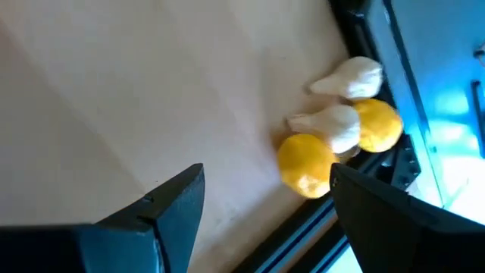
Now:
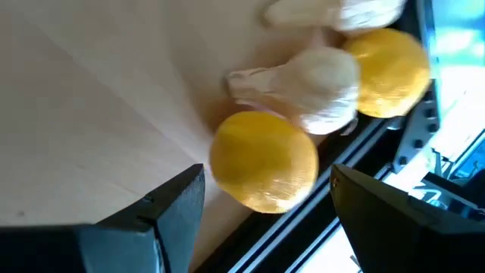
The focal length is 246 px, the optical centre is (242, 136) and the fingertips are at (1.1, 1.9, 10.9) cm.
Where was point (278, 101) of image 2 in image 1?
[316, 131]
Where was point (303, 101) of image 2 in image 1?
[330, 130]
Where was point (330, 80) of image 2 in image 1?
[345, 119]
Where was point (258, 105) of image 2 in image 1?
[305, 132]
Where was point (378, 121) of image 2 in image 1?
[375, 157]
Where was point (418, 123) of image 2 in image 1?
[403, 166]
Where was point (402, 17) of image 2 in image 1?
[380, 93]
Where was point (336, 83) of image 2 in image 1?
[348, 121]
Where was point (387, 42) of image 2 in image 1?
[374, 104]
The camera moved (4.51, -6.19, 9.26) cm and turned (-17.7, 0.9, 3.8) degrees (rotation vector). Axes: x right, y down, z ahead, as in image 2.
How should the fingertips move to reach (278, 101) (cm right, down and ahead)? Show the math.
Same point in image 1: (316, 131)
Lens distortion: small
Corrected for the turn = (316, 131) rotated by (17.7, -0.9, -3.8) degrees = (313, 47)
Shift in y = 47 − 101 = -54 px
Pixels from centre = 47 − 136 = -89 px
Depth = (focal length × move down − pixels from centre × move ahead) ÷ shift = (246 × (-6.19) − (-89) × 9.26) ÷ (-54) = (-1522.74 − (-824.14)) ÷ (-54) = -698.6 ÷ (-54) = 12.9 cm
Right of the camera = (x − centre x) × depth ÷ focal length = (278 − 242) × 12.9 ÷ 246 = 1.9 cm
Down from the camera = (y − centre y) × depth ÷ focal length = (101 − 136) × 12.9 ÷ 246 = -1.8 cm
From the fingertips = (right, down, depth) − fingertips = (1.9, -1.8, 12.9) − (1.1, 1.9, 10.9) = (0.8, -3.7, 2.0) cm
Between the fingers? no
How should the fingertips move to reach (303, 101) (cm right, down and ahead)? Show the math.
Same point in image 1: (330, 130)
Lens distortion: small
Corrected for the turn = (330, 130) rotated by (17.7, -0.9, -3.8) degrees = (328, 45)
Shift in y = 45 − 101 = -56 px
Pixels from centre = 45 − 136 = -91 px
Depth = (focal length × move down − pixels from centre × move ahead) ÷ shift = (246 × (-6.19) − (-91) × 9.26) ÷ (-56) = (-1522.74 − (-842.66)) ÷ (-56) = -680.08 ÷ (-56) = 12.1 cm
Right of the camera = (x − centre x) × depth ÷ focal length = (303 − 242) × 12.1 ÷ 246 = 3.0 cm
Down from the camera = (y − centre y) × depth ÷ focal length = (101 − 136) × 12.1 ÷ 246 = -1.7 cm
From the fingertips = (right, down, depth) − fingertips = (3.0, -1.7, 12.1) − (1.1, 1.9, 10.9) = (1.9, -3.6, 1.2) cm
Between the fingers? no
